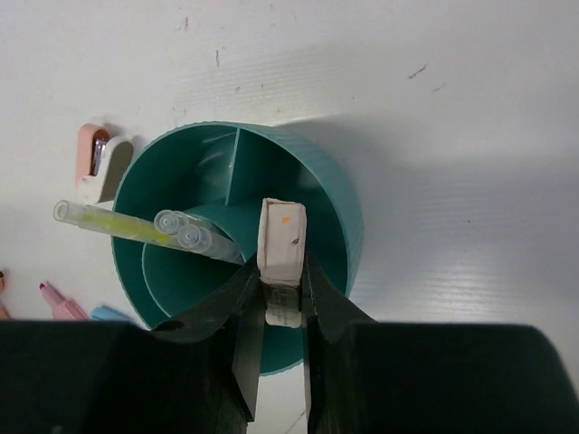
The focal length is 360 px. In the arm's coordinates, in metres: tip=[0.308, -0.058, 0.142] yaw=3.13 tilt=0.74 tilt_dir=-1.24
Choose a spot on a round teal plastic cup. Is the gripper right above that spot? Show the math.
Round teal plastic cup: at (212, 171)
Where the gripper would land: (283, 260)
Gap right in the picture ≈ -0.087 m
Gap up in the picture ≈ 0.030 m
Picture right, in the arm's axes = (cos(yaw), sin(yaw)) = (cos(3.13), sin(3.13)) = (-1.000, 0.012)
Picture up, in the arm's axes = (-sin(yaw), cos(yaw)) = (-0.012, -1.000)
Move = gap right · picture right + gap up · picture up = -0.087 · (-1.000, 0.012) + 0.030 · (-0.012, -1.000) = (0.087, -0.031) m
Target = tip + move = (0.308, -0.058) + (0.087, -0.031) = (0.395, -0.089) m
Distance to move = √(0.087² + (-0.031)²) = 0.092 m
Lined up (within 0.02 m)? 0.092 ≥ 0.02, so no
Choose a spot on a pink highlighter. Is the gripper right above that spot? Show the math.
Pink highlighter: at (65, 307)
Where the gripper would land: (283, 260)
Gap right in the picture ≈ -0.286 m
Gap up in the picture ≈ -0.116 m
Picture right, in the arm's axes = (cos(yaw), sin(yaw)) = (cos(3.13), sin(3.13)) = (-1.000, 0.012)
Picture up, in the arm's axes = (-sin(yaw), cos(yaw)) = (-0.012, -1.000)
Move = gap right · picture right + gap up · picture up = -0.286 · (-1.000, 0.012) + (-0.116) · (-0.012, -1.000) = (0.287, 0.113) m
Target = tip + move = (0.308, -0.058) + (0.287, 0.113) = (0.595, 0.055) m
Distance to move = √(0.287² + 0.113²) = 0.308 m
Lined up (within 0.02 m)? 0.308 ≥ 0.02, so no
